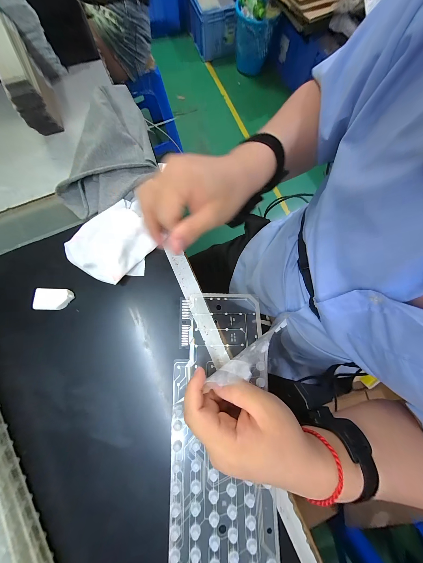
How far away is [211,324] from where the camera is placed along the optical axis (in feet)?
0.771

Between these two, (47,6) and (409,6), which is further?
(47,6)

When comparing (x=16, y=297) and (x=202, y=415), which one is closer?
(x=202, y=415)

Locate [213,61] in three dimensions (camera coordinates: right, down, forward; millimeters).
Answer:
(15, -2080, 1784)

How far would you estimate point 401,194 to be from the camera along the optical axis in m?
0.155

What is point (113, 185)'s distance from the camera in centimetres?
25.8

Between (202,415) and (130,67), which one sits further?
(130,67)

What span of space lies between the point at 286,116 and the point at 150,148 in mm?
193

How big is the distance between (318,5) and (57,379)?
1999 mm

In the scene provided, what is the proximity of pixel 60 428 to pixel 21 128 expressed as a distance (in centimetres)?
41.3

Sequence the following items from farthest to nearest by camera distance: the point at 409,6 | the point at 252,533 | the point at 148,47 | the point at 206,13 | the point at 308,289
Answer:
the point at 206,13
the point at 148,47
the point at 308,289
the point at 252,533
the point at 409,6

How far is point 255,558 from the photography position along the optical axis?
191 millimetres

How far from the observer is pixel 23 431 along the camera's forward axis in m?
0.212

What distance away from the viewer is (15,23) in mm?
246

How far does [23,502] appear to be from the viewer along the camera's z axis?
0.192 meters

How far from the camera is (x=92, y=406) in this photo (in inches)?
8.62

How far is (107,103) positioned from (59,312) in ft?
0.960

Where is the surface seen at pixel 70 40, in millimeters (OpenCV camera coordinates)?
(-207, -355, 278)

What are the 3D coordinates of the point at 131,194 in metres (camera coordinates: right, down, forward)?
(-0.112, -0.121, 0.263)

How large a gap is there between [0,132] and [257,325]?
466mm

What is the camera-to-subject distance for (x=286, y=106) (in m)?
0.267

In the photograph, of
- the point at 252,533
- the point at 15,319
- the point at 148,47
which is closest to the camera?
the point at 252,533

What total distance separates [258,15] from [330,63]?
6.531ft
